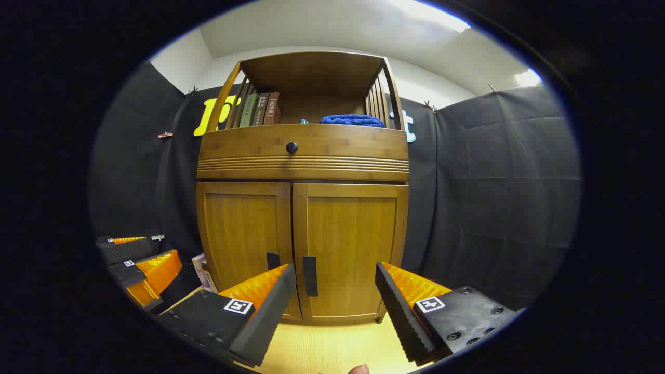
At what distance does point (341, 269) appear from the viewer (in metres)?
0.36

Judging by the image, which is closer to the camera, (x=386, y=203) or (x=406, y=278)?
(x=406, y=278)

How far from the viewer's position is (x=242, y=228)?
334 mm

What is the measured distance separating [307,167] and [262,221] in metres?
0.17

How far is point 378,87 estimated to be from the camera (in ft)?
1.90

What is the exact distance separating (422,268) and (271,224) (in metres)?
1.28

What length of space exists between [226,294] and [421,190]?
1175 millimetres

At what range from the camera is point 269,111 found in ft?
1.79

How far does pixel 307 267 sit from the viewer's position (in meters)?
0.33

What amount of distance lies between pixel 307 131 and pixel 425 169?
0.98 m

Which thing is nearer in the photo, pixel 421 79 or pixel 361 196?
pixel 361 196

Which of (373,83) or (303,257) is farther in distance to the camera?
(373,83)

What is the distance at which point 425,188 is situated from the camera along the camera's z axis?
1.04 m

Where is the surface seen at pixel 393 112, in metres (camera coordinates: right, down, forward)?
(0.176, -0.265, 0.420)

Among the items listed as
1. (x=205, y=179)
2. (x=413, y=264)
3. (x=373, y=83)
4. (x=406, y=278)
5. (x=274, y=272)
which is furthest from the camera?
(x=413, y=264)

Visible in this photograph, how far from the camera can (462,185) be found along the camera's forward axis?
33.62 inches

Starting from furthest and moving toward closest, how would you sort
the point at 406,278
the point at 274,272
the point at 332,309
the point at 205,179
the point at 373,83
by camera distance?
the point at 373,83 → the point at 332,309 → the point at 205,179 → the point at 274,272 → the point at 406,278

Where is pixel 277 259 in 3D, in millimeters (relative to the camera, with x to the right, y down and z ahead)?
(-124, 170, 321)

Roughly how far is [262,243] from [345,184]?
9.68 inches

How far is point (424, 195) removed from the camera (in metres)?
1.04

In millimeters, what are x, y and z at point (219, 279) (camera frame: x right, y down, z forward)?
(-325, 283, 323)

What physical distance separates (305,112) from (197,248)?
918 millimetres

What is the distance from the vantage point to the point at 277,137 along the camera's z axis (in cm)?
33.9
